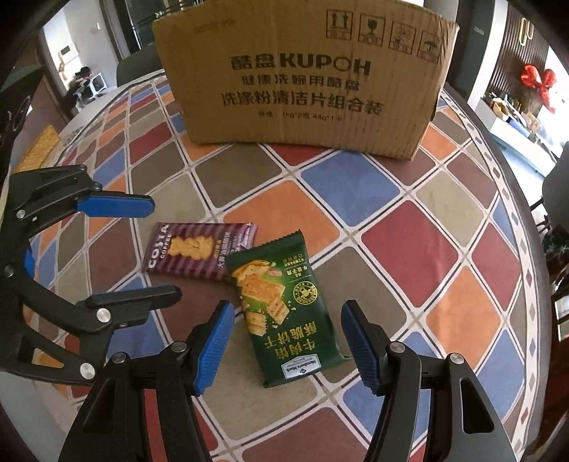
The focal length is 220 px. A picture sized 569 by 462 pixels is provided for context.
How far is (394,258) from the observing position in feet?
0.47

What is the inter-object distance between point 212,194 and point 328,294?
126mm

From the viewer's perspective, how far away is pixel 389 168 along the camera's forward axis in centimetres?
18.3

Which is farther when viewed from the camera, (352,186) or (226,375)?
(352,186)

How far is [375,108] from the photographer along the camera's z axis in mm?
139

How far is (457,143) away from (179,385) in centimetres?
35.6

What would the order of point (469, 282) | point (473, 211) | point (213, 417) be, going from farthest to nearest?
point (473, 211)
point (469, 282)
point (213, 417)

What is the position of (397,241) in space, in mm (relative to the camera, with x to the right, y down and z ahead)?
(82, -2, 150)

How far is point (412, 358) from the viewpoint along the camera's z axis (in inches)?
2.53

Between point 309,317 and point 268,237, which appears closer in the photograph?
point 309,317

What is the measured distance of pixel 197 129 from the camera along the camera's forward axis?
0.19m

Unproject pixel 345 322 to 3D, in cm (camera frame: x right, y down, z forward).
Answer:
(3.1, 4.1, 10.8)

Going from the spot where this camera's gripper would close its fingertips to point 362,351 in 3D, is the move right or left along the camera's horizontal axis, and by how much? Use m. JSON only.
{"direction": "right", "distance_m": 0.031}

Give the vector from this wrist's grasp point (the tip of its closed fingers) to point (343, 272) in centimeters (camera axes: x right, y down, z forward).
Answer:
(3.6, -1.8, 1.3)

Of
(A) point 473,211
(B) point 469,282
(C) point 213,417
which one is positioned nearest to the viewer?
(C) point 213,417

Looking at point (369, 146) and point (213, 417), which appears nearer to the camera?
point (213, 417)

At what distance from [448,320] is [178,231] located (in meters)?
0.21

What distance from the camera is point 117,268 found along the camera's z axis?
0.15m

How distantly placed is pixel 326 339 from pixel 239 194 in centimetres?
12.9

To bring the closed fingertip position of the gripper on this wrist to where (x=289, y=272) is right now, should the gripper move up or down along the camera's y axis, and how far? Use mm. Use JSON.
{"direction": "up", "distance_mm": 20}

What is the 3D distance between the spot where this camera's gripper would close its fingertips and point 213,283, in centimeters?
5.4

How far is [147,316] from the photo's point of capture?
88mm

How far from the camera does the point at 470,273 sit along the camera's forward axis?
0.436 feet

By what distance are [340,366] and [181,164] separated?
231 millimetres

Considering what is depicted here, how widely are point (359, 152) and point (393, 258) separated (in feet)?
0.36

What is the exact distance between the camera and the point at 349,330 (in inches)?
4.00

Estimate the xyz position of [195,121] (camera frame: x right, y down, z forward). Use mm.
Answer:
(-90, -121, 176)
